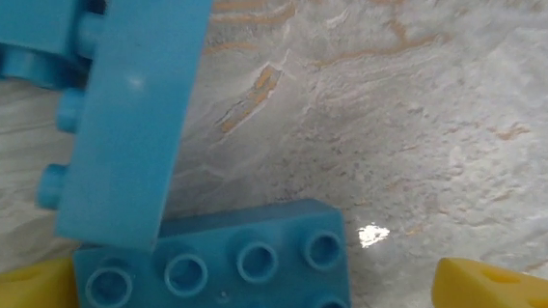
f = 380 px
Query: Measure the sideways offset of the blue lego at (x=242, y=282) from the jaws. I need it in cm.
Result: left 0.4 centimeters
